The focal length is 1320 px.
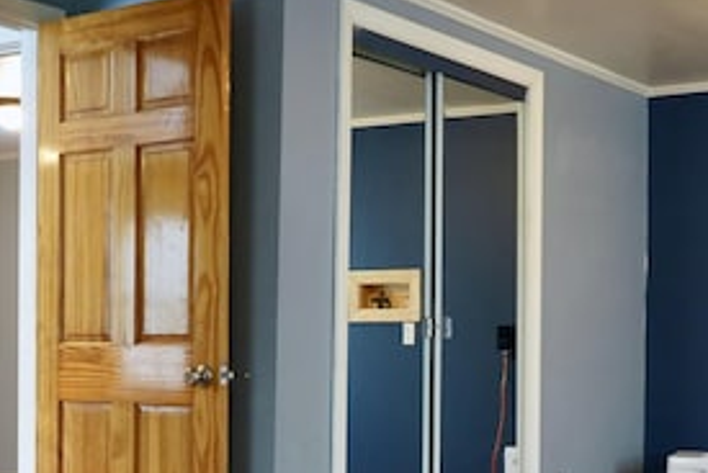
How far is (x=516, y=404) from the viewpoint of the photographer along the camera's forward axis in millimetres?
5321

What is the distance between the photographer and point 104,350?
13.8 feet

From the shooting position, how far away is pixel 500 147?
5336 mm

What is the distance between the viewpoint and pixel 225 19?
158 inches

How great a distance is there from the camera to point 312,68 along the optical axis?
4230 mm

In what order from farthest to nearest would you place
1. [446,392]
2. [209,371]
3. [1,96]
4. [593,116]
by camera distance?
[1,96] > [593,116] > [446,392] > [209,371]

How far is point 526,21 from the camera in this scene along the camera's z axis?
5.09m

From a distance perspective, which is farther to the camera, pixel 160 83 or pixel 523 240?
pixel 523 240

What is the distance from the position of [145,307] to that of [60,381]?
1.43 feet

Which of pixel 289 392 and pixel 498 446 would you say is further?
pixel 498 446

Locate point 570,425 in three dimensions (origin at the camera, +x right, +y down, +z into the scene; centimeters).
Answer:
(94, 82, 564)

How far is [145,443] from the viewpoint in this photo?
161 inches

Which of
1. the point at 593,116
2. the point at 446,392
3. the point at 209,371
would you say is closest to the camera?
the point at 209,371

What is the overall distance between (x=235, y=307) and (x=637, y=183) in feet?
9.17

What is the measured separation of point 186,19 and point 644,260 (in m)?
3.06

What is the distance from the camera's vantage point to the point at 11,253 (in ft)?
30.4

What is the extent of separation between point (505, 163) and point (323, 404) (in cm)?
160

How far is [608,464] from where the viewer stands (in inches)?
234

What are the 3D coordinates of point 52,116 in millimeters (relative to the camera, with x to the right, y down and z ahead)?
(-986, -387, 4441)

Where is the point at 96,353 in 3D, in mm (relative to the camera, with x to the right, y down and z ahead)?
(-819, 376, 4233)

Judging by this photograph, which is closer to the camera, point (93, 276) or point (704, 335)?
point (93, 276)

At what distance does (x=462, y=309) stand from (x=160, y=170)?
1475mm

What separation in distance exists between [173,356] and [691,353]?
305 centimetres
